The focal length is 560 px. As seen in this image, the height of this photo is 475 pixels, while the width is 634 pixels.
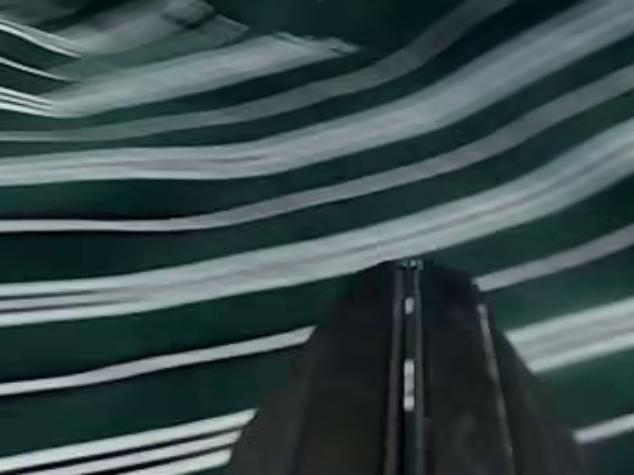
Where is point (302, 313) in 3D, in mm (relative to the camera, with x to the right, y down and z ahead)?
(-3, 18, 134)

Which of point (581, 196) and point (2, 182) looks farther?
point (2, 182)

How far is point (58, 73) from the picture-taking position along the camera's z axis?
196 mm

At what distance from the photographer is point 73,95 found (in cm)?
19.7

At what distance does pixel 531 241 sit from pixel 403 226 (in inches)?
1.20

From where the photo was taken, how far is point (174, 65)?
0.658 feet

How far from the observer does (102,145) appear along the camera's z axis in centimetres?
19.3

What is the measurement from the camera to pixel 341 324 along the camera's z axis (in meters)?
0.075

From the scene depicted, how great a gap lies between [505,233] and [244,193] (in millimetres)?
68

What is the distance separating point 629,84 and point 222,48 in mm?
131

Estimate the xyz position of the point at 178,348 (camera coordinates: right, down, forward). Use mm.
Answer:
(-31, 25, 134)

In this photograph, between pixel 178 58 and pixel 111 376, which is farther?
pixel 178 58

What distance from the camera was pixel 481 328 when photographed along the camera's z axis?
7.1cm

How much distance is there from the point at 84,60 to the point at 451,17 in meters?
0.125

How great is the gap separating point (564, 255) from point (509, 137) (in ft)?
0.114

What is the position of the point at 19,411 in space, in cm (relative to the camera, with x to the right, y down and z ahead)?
(-6.3, 3.7, 13.2)

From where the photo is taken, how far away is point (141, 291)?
0.143 meters

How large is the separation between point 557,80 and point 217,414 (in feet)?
0.375

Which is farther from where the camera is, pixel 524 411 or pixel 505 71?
pixel 505 71

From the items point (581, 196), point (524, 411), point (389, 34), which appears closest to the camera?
point (524, 411)

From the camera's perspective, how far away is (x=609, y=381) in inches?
4.22

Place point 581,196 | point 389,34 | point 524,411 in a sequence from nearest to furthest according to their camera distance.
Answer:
point 524,411 < point 581,196 < point 389,34

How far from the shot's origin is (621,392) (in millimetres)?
106
